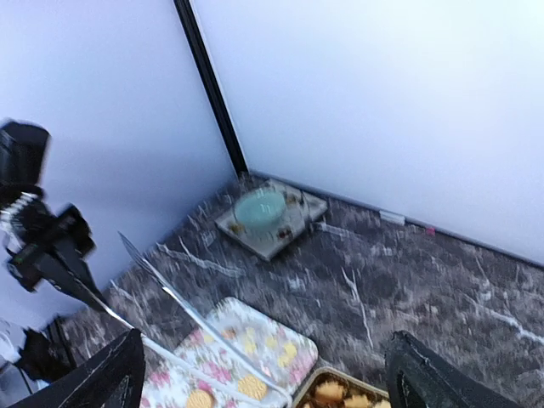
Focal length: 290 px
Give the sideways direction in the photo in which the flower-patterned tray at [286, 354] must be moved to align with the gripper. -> left
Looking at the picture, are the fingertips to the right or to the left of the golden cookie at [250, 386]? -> right
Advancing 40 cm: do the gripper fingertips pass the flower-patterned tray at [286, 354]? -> yes
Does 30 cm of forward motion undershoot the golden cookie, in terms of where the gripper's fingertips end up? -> no
